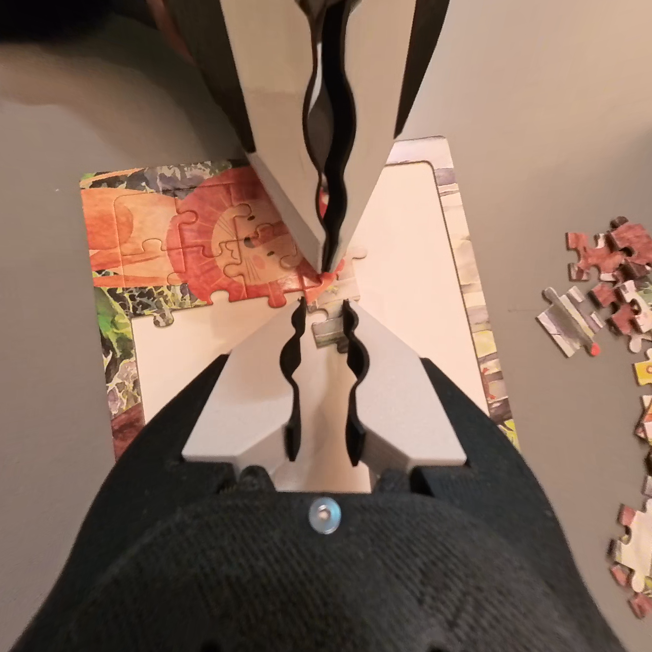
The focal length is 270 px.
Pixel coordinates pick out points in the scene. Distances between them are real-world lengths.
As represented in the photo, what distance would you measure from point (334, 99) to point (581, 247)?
17.8 centimetres

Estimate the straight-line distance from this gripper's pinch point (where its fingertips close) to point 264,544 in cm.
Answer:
11.9

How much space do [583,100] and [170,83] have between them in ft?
0.880

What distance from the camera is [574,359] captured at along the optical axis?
168mm

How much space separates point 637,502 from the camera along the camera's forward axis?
0.163 m

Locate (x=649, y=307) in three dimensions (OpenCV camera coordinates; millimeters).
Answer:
(198, -12, 168)

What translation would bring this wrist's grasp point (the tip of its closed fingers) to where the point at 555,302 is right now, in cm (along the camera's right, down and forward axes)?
(14.2, 0.0, 1.7)

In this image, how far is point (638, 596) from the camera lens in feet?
0.509

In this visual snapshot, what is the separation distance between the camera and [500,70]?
0.599ft

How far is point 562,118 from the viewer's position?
0.183 metres

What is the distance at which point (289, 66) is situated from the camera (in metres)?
0.086

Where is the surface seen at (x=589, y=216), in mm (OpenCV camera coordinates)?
(172, -71, 178)

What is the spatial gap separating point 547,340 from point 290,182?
6.87 inches

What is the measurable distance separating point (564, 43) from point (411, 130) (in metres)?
0.133

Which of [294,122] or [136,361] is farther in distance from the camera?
[136,361]

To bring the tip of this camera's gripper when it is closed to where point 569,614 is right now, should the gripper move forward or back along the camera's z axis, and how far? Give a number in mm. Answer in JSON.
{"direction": "back", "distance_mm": 111}

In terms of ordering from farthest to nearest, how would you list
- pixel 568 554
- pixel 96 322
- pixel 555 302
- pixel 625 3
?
1. pixel 625 3
2. pixel 555 302
3. pixel 96 322
4. pixel 568 554

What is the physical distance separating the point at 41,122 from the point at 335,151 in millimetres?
172

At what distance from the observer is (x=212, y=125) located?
16.1 centimetres

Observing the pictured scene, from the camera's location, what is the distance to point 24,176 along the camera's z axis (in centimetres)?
14.9

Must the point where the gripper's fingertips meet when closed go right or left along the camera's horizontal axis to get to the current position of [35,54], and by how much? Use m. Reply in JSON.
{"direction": "left", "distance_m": 0.165}

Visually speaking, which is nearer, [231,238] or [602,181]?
[231,238]

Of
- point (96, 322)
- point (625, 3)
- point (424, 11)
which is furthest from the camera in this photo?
point (625, 3)

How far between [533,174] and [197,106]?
214 mm

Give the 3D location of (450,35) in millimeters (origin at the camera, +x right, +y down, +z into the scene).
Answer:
(83, -192, 181)

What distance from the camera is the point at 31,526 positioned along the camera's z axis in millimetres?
134
